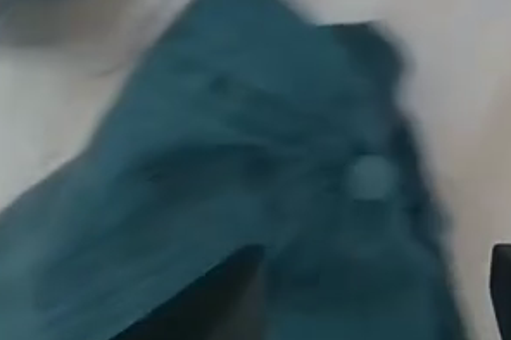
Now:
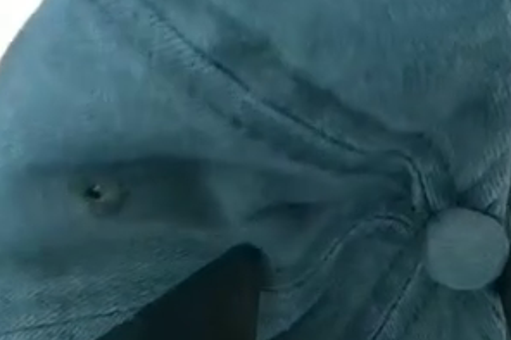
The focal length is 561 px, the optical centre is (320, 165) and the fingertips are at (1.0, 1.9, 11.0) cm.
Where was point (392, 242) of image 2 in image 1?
[327, 181]
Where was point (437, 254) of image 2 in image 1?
[354, 182]
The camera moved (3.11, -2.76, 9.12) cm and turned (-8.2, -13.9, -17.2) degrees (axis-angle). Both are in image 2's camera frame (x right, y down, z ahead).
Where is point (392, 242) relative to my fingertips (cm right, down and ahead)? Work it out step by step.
Match in image 1: (327, 181)
Lens distortion: small
Without the rotation = (327, 181) rotated by (8.2, 13.9, 17.2) degrees = (472, 123)
Disparity in y = 123 - 242 = -119 px
Pixels from centre = 123 - 165 = -42 px
Depth = (focal length * move down - pixels from centre * move ahead) / disparity = (561 * (-2.76) - (-42) * 9.12) / (-119) = (-1548.36 - (-383.04)) / (-119) = -1165.32 / (-119) = 9.8 cm
Right of the camera = (x - centre x) * depth / focal length = (392 - 320) * 9.8 / 561 = 1.3 cm
Down from the camera = (y - centre y) * depth / focal length = (242 - 165) * 9.8 / 561 = 1.3 cm
From the fingertips = (right, down, depth) - fingertips = (1.3, 1.3, 9.8) - (1.0, 1.9, 11.0) = (0.3, -0.6, -1.2) cm
If I closed now, would that point be between the fingertips? yes
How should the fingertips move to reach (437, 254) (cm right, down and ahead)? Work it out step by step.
Match in image 1: (354, 182)
Lens distortion: small
Without the rotation = (354, 182) rotated by (8.2, 13.9, 17.2) degrees = (499, 132)
Disparity in y = 132 - 254 = -122 px
Pixels from centre = 132 - 165 = -33 px
Depth = (focal length * move down - pixels from centre * move ahead) / disparity = (561 * (-2.76) - (-33) * 9.12) / (-122) = (-1548.36 - (-300.96)) / (-122) = -1247.4 / (-122) = 10.2 cm
Right of the camera = (x - centre x) * depth / focal length = (437 - 320) * 10.2 / 561 = 2.1 cm
Down from the camera = (y - centre y) * depth / focal length = (254 - 165) * 10.2 / 561 = 1.6 cm
From the fingertips = (right, down, depth) - fingertips = (2.1, 1.6, 10.2) - (1.0, 1.9, 11.0) = (1.1, -0.3, -0.8) cm
If I closed now, would that point be between the fingertips? yes
